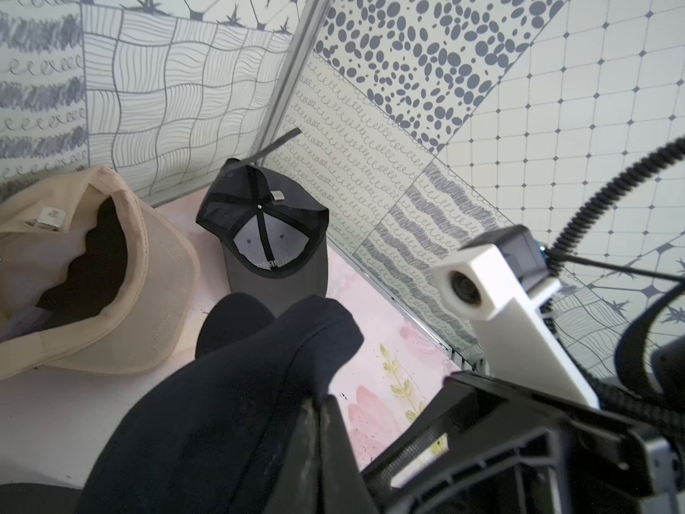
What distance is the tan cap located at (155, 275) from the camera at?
Estimated at 0.352 m.
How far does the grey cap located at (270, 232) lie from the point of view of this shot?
Depth: 0.558 m.
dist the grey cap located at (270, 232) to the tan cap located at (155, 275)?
My estimate is 0.238 m.
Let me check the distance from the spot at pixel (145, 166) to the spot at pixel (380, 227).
I'd say 0.483 m.
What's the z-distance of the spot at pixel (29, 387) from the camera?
The spot at pixel (29, 387) sits about 0.270 m away.
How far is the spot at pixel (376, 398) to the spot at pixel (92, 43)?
~0.576 m
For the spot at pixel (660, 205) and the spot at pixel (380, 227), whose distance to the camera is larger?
The spot at pixel (380, 227) is more distant.
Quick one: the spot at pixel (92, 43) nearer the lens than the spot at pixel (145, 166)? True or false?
true
